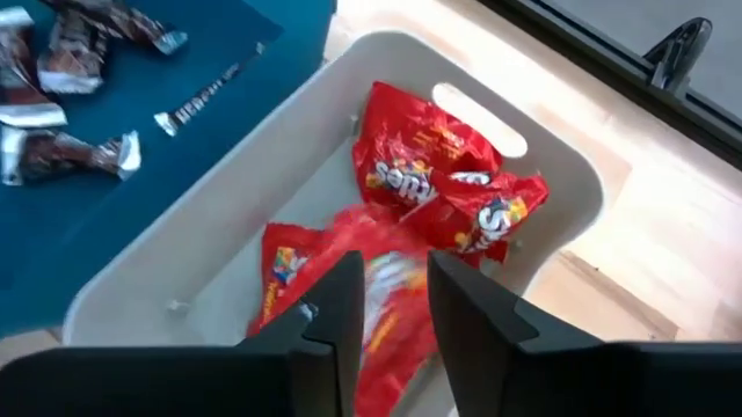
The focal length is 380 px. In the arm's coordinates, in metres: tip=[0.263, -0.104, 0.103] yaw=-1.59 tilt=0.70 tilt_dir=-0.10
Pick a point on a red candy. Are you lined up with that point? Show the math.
Red candy: at (383, 294)
Spot straight below the gripper: (379, 298)
Error right in the image ≈ 0.002 m
Error up in the image ≈ 0.002 m
Image right, in the arm's axes = (cos(yaw), sin(yaw)) = (cos(-1.59), sin(-1.59)) = (-0.019, -1.000)
Image up, in the arm's axes = (-sin(yaw), cos(yaw)) = (1.000, -0.019)
Move = error right × image right + error up × image up = 0.002 × (-0.019, -1.000) + 0.002 × (1.000, -0.019) = (0.002, -0.002) m
Goal = tip + move = (0.263, -0.104) + (0.002, -0.002) = (0.265, -0.106) m
Length of the move = √(0.002² + (-0.002)²) = 0.003 m
Lined up (within 0.02 m)? 0.003 < 0.02, so yes
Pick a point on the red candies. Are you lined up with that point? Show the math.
Red candies: at (446, 191)
Spot straight below the gripper: (379, 298)
Error right in the image ≈ 0.027 m
Error up in the image ≈ 0.045 m
Image right, in the arm's axes = (cos(yaw), sin(yaw)) = (cos(-1.59), sin(-1.59)) = (-0.019, -1.000)
Image up, in the arm's axes = (-sin(yaw), cos(yaw)) = (1.000, -0.019)
Move = error right × image right + error up × image up = 0.027 × (-0.019, -1.000) + 0.045 × (1.000, -0.019) = (0.044, -0.028) m
Goal = tip + move = (0.263, -0.104) + (0.044, -0.028) = (0.307, -0.132) m
Length of the move = √(0.044² + (-0.028)²) = 0.052 m
Lined up (within 0.02 m)? 0.052 ≥ 0.02, so no
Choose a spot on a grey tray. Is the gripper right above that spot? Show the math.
Grey tray: at (557, 174)
Spot straight below the gripper: (379, 298)
Error right in the image ≈ 0.083 m
Error up in the image ≈ 0.056 m
Image right, in the arm's axes = (cos(yaw), sin(yaw)) = (cos(-1.59), sin(-1.59)) = (-0.019, -1.000)
Image up, in the arm's axes = (-sin(yaw), cos(yaw)) = (1.000, -0.019)
Move = error right × image right + error up × image up = 0.083 × (-0.019, -1.000) + 0.056 × (1.000, -0.019) = (0.054, -0.084) m
Goal = tip + move = (0.263, -0.104) + (0.054, -0.084) = (0.317, -0.188) m
Length of the move = √(0.054² + (-0.084)²) = 0.100 m
Lined up (within 0.02 m)? 0.100 ≥ 0.02, so no
